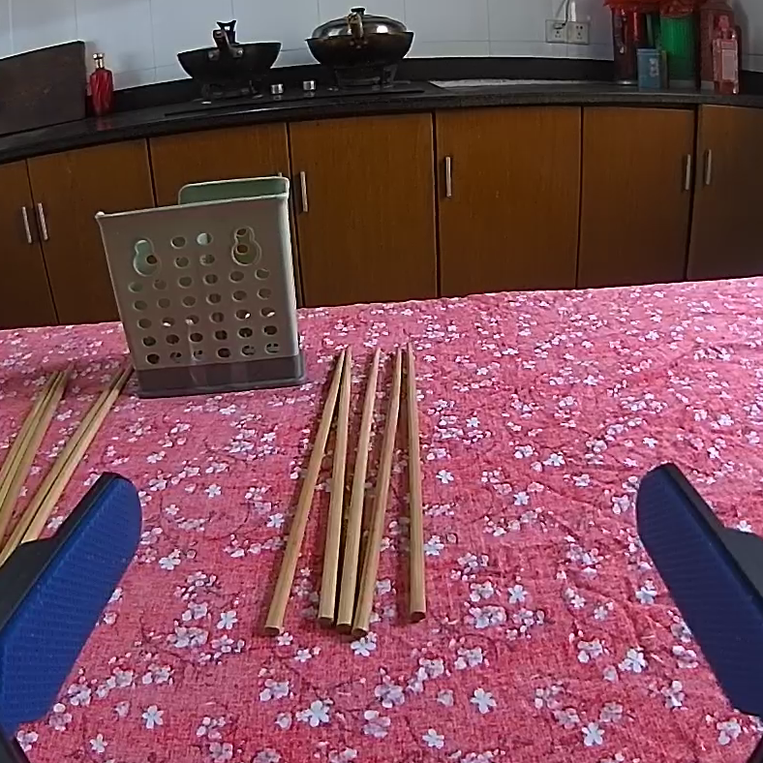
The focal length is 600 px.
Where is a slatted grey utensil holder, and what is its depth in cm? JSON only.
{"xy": [199, 270], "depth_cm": 40.0}
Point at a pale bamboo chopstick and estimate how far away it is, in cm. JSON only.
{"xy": [329, 406], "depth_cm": 40.7}
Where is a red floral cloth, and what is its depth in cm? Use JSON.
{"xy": [512, 759], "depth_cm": 17.3}
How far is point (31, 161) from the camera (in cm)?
145.6
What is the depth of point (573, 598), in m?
0.245
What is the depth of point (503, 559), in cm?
27.4
